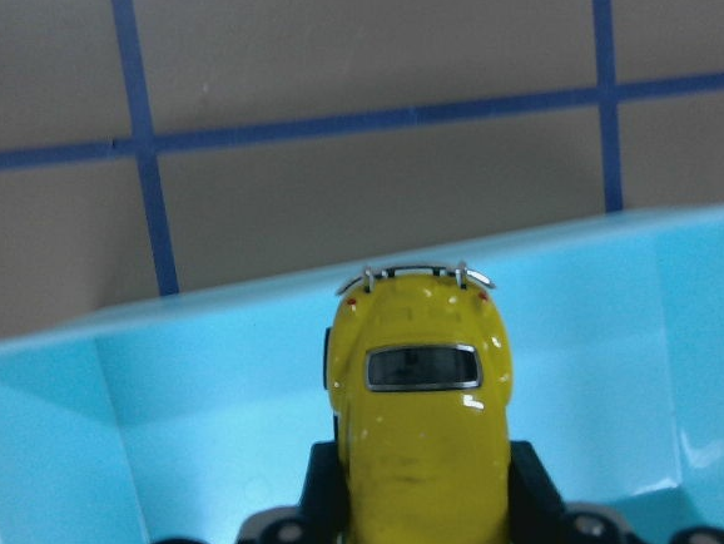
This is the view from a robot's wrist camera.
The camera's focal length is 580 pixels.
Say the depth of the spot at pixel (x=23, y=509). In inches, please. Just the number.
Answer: 9.4
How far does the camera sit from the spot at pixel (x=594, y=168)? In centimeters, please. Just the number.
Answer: 30.1
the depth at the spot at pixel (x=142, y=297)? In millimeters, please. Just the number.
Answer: 302
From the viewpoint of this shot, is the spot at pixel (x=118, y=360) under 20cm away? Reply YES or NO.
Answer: NO
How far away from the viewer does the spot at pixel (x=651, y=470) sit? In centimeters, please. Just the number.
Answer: 32.5
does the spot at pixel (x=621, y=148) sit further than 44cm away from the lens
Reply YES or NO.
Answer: NO
